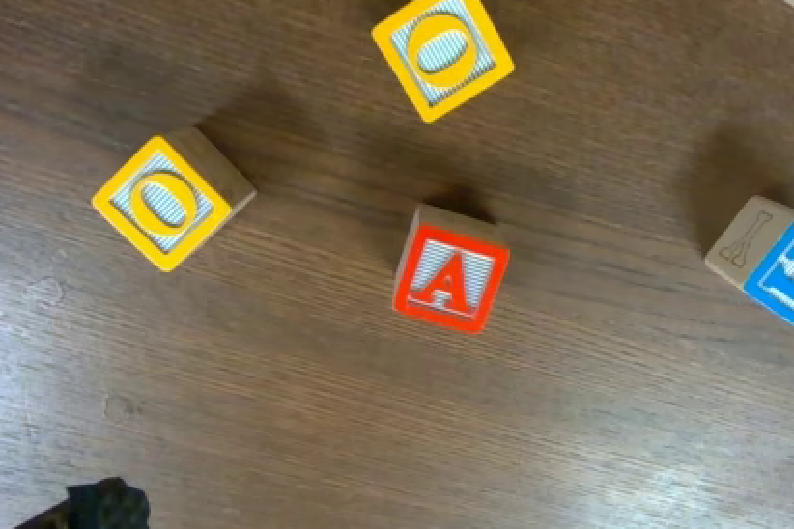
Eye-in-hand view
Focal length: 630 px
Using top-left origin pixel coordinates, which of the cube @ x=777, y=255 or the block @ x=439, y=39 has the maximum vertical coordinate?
the cube
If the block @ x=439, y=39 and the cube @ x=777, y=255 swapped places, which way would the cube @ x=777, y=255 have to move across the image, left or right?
left
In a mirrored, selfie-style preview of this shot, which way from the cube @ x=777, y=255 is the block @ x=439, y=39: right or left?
right
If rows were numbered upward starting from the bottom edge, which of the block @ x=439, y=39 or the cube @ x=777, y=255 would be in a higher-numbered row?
the block
